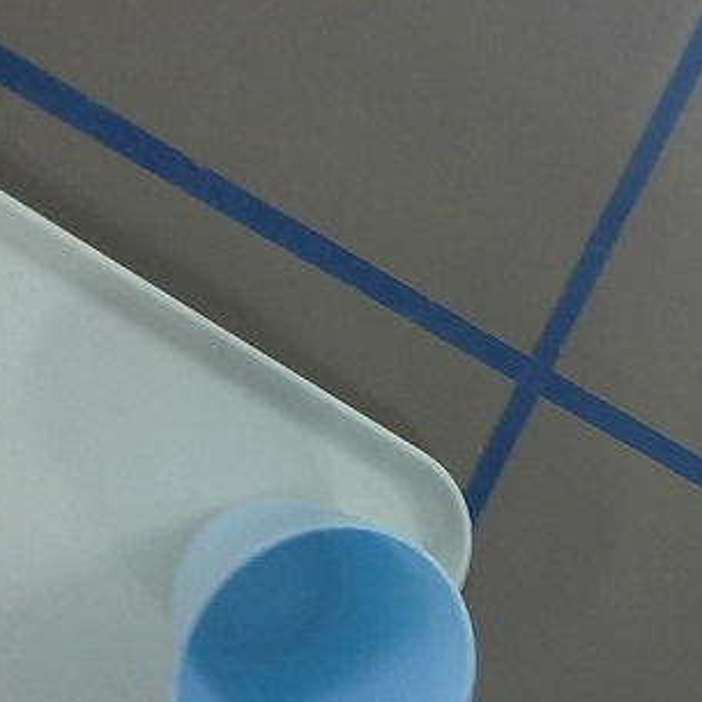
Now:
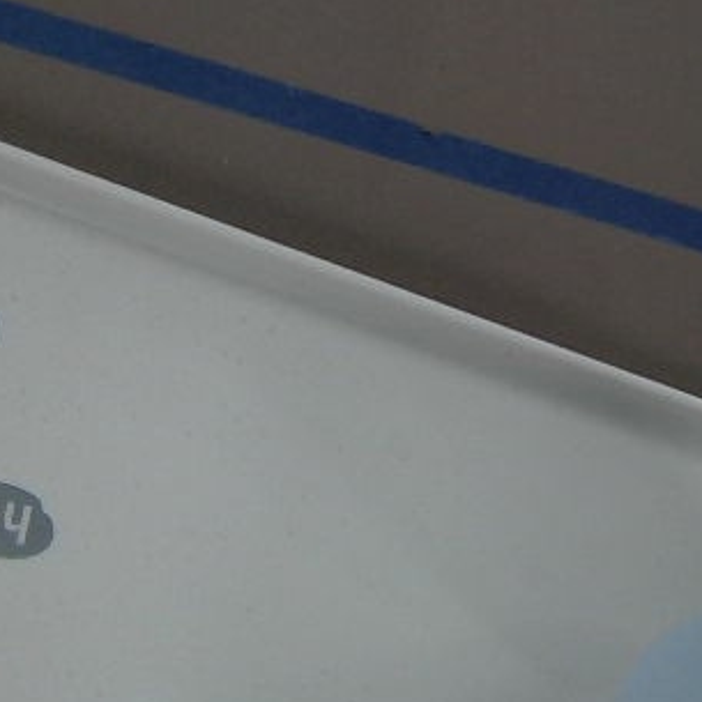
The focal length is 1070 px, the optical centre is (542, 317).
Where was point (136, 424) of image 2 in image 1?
out of view
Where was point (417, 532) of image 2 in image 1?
[114, 470]
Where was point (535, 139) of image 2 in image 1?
[275, 191]
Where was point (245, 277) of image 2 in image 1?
[18, 242]
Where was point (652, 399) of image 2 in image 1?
[320, 403]
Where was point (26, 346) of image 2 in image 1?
out of view
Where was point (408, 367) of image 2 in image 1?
[137, 341]
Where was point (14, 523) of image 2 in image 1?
out of view
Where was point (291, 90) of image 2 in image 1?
[90, 103]
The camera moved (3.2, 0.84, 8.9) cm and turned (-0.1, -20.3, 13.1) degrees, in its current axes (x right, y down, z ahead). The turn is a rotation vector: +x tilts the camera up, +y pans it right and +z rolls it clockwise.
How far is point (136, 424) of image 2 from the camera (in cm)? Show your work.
In image 1: out of view, so can't triangulate
Depth ≈ 24.3 cm
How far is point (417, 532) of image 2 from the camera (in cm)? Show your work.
In image 1: (114, 470)
Lens distortion: small
Corrected for the turn = (114, 470) rotated by (0.1, 20.3, -13.1) degrees = (553, 503)
Parallax in x = 553 − 417 = 136 px
Pixels from centre = 553 − 542 = 11 px
Depth = (focal length × move right − pixels from centre × move ahead) / parallax = (1070 × 3.2 − 11 × 8.9) / 136 = (3424 − 97.9) / 136 = 3326.1 / 136 = 24.5 cm
